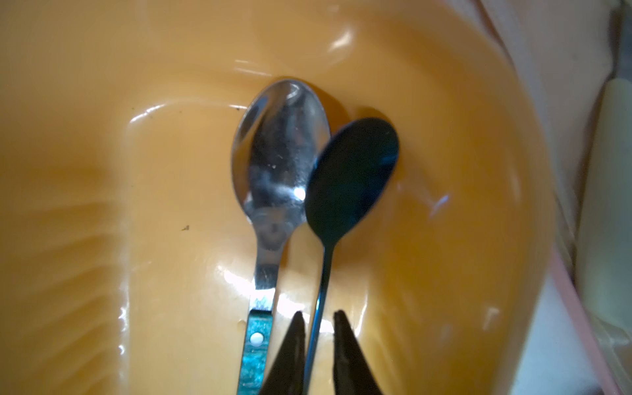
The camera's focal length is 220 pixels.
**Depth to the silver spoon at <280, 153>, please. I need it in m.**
Its depth is about 0.084 meters.

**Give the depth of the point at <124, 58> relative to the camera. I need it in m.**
Approximately 0.083 meters.

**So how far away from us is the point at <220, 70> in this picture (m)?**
0.093 meters.

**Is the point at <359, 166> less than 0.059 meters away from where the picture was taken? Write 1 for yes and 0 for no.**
0

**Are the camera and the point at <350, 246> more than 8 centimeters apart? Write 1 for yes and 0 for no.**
1

